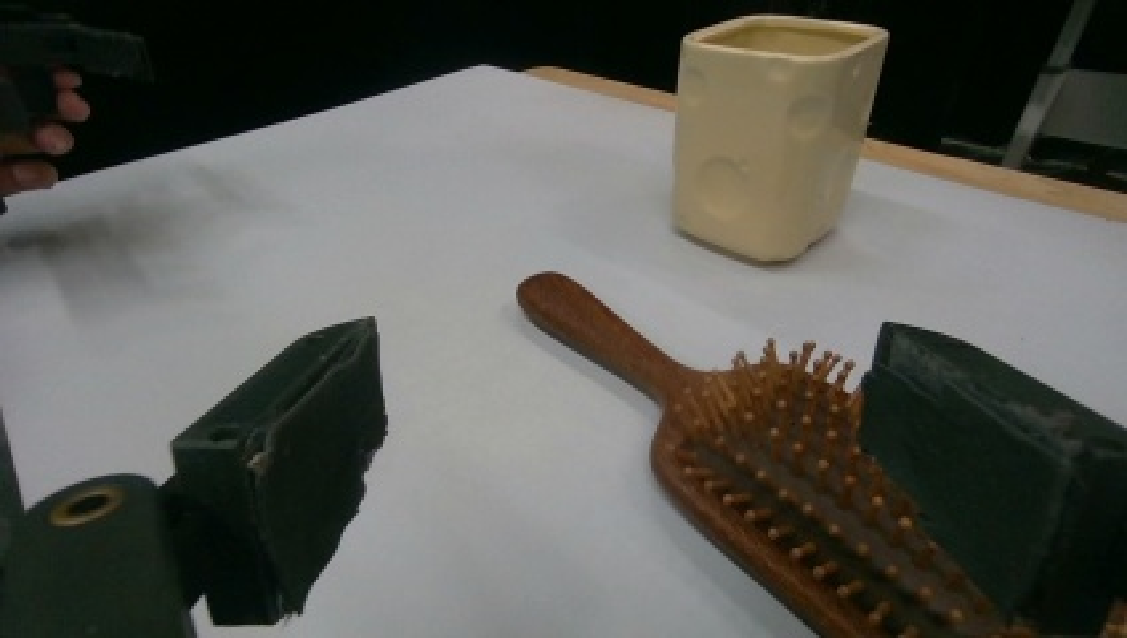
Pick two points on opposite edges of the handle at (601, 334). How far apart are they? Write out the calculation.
True span ≈ 2.2 cm
Edge pixels: (586, 355), (615, 317)
Span in the image = sqrt((615 - 586)^2 + (355 - 317)^2) = 48 px
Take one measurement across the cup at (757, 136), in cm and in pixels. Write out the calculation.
True span ≈ 9.6 cm
Edge pixels: (676, 129), (859, 145)
Span in the image = sqrt((859 - 676)^2 + (145 - 129)^2) = 184 px
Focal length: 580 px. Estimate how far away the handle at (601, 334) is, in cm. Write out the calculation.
Depth = focal length * true span / span in the image = 580 * 2.2 / 48 = 26.6 cm
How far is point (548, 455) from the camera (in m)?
0.223
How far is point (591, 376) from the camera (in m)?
0.257
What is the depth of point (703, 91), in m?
0.284
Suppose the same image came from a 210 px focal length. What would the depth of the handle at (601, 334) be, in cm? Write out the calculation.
Depth = focal length * true span / span in the image = 210 * 2.2 / 48 = 9.6 cm
